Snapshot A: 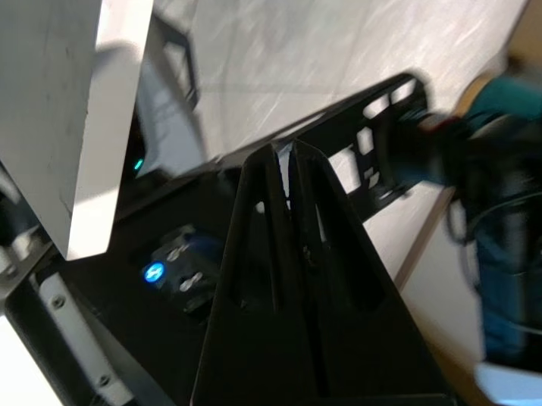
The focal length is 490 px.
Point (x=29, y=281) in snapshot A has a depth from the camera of 39.9 cm.
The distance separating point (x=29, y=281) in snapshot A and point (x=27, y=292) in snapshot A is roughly 0.9 cm.
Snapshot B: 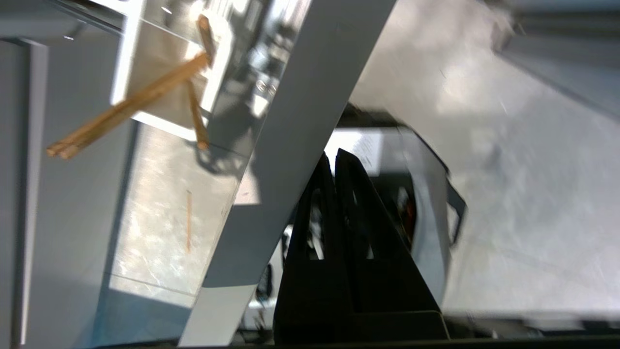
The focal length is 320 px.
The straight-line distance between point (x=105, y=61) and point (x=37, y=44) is 14.5 cm.
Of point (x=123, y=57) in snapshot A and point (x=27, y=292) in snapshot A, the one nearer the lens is point (x=123, y=57) in snapshot A.
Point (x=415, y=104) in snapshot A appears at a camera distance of 58.6 cm.
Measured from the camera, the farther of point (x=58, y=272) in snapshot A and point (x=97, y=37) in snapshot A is point (x=58, y=272) in snapshot A.
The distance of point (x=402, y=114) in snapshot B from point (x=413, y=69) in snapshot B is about 12.3 cm.
